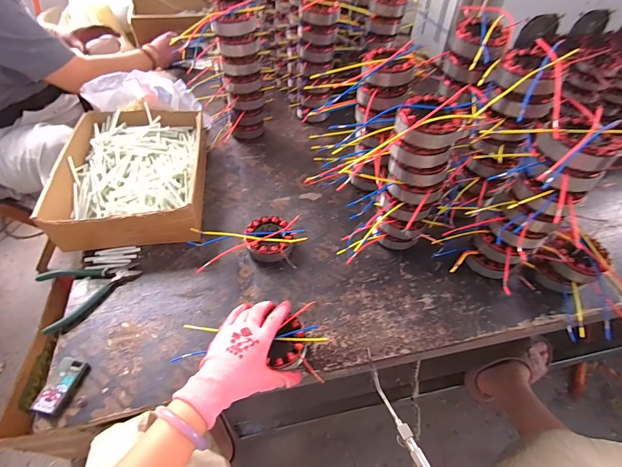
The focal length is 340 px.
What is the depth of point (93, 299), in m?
0.534
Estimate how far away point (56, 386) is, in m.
0.443
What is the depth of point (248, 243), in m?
0.578
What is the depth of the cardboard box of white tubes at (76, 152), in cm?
66.7
